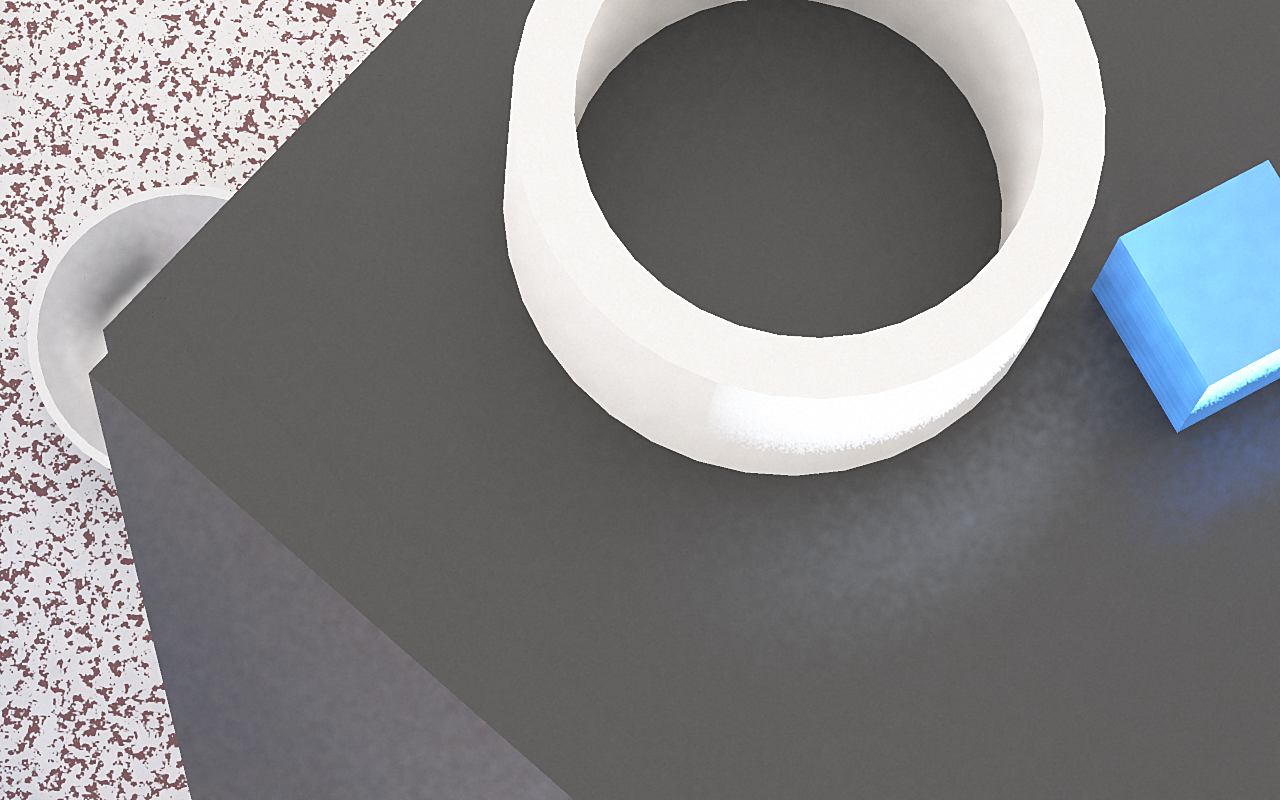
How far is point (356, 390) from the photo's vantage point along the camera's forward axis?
0.719m

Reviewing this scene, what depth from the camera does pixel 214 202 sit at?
4.277 ft

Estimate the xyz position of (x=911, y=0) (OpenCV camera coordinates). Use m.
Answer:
(0.046, -0.068, 0.726)

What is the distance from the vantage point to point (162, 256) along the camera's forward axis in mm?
1315

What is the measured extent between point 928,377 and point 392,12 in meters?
0.695

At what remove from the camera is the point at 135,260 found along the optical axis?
1312 mm

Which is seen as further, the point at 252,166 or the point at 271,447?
the point at 252,166

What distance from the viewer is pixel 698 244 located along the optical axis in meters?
0.730

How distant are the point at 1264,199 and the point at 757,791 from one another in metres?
0.129

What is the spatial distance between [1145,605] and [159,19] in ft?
2.256

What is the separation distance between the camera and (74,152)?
4.365 ft

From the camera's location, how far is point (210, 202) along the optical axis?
130.4 cm

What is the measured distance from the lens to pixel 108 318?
1311 millimetres

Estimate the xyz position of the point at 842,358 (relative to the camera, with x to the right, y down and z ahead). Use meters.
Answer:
(0.032, -0.007, 0.675)

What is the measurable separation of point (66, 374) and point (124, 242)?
0.045 metres

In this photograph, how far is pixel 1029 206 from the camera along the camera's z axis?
684 mm

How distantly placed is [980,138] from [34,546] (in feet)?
2.019

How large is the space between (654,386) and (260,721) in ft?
0.763

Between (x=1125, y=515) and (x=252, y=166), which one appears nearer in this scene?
(x=1125, y=515)

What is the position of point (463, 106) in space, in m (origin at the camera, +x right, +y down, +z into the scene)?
(-0.030, -0.051, 0.734)
